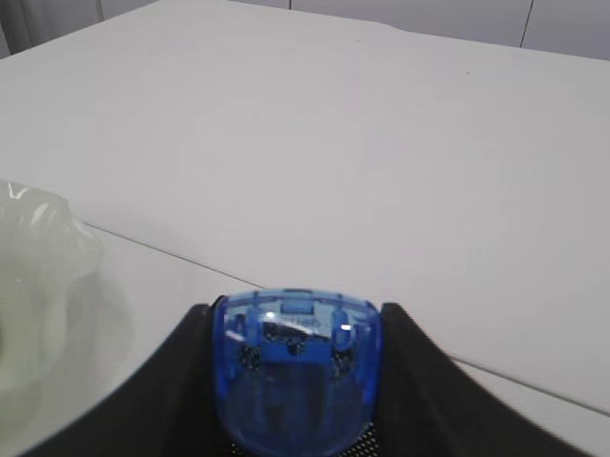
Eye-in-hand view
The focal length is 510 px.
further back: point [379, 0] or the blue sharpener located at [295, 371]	point [379, 0]
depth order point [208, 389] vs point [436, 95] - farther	point [436, 95]
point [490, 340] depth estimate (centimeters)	31.1
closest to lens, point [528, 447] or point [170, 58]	point [528, 447]
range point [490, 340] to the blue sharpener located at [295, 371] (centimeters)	23.5
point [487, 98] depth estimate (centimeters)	59.2
